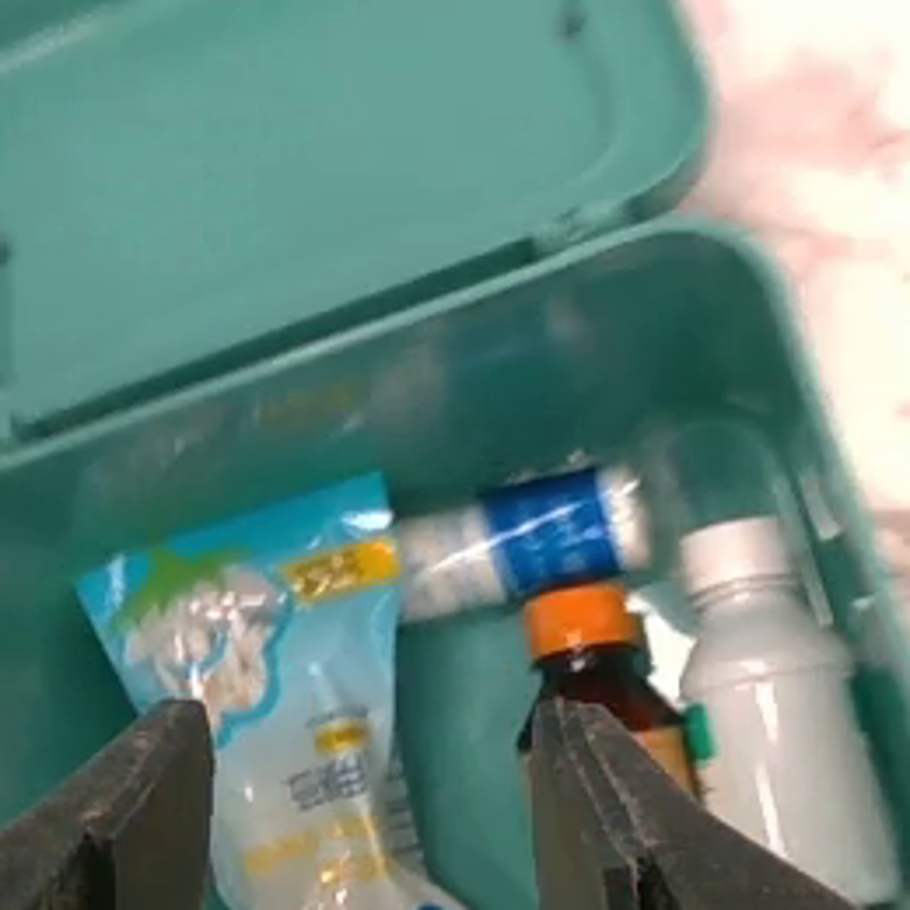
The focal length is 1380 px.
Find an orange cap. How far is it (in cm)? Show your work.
Pixel: (586, 617)
Edge pixels: (528, 628), (627, 610)
Size in the image = sqrt((627 - 528)^2 + (628 - 610)^2) = 101 px
True size ≈ 2.7 cm
Distance from the camera = focal length * true size / size in the image = 1380 * 2.7 / 101 = 36.9 cm
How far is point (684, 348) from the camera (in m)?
0.341
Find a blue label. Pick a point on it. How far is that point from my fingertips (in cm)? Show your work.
Where the fingertips would meet: at (370, 725), depth ≈ 14.9 cm
Blue label: at (547, 523), depth ≈ 37.3 cm
Ahead = object depth - fingertip depth = 37.3 - 14.9 = 22.4 cm
Right of the fingertips ≈ 3.8 cm
Down from the fingertips ≈ -2.7 cm
Straight-line distance = sqrt(ahead^2 + right^2 + down^2) = sqrt(22.4^2 + 3.8^2 + (-2.7)^2) = 22.9 cm
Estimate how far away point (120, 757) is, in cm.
12.3
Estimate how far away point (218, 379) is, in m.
0.305
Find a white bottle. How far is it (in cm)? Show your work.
Pixel: (782, 757)
Edge pixels: (691, 741), (847, 702)
Size in the image = sqrt((847 - 691)^2 + (741 - 702)^2) = 161 px
True size ≈ 3.9 cm
Distance from the camera = focal length * true size / size in the image = 1380 * 3.9 / 161 = 33.4 cm
